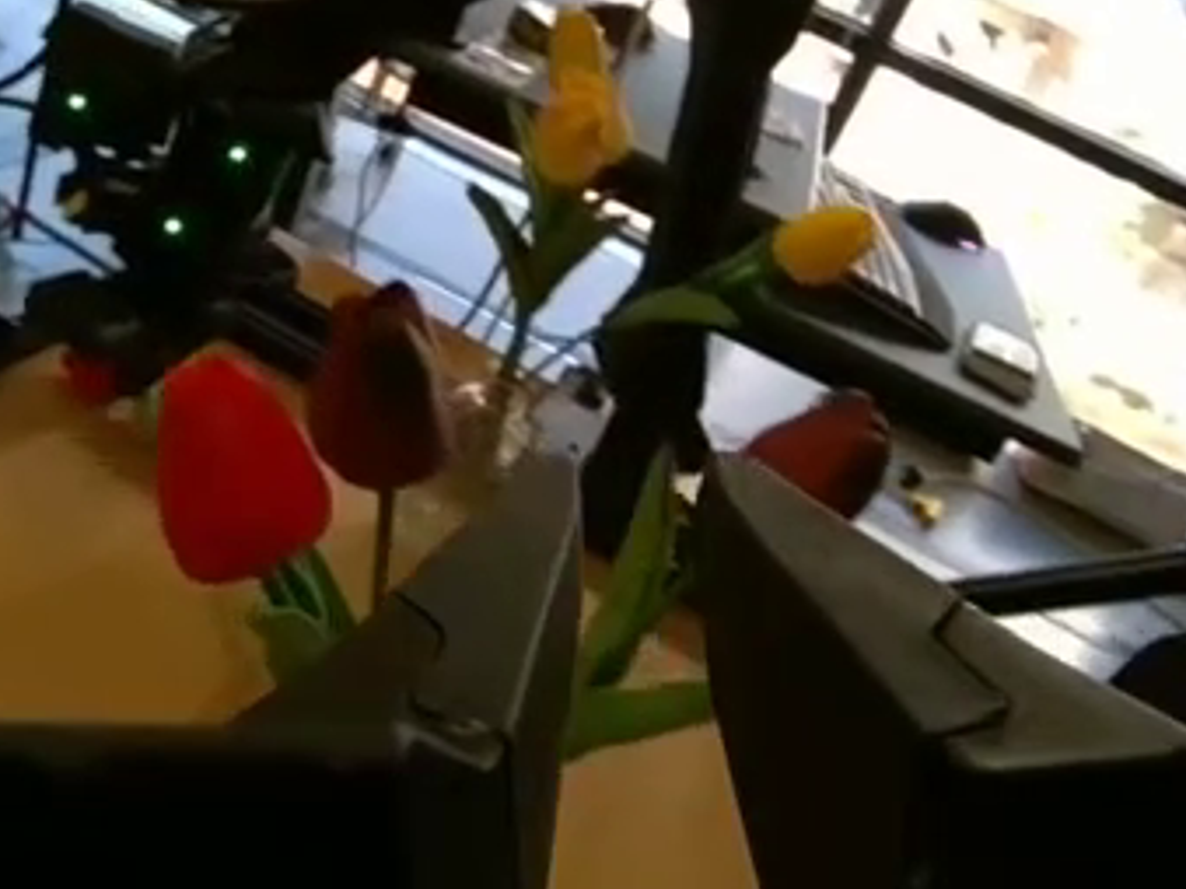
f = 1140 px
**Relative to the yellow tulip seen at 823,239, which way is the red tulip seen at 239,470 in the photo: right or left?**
left

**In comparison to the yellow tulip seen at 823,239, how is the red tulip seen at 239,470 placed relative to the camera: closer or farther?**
closer

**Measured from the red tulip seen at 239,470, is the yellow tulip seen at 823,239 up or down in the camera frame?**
up

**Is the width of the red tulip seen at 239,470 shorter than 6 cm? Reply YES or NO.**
YES

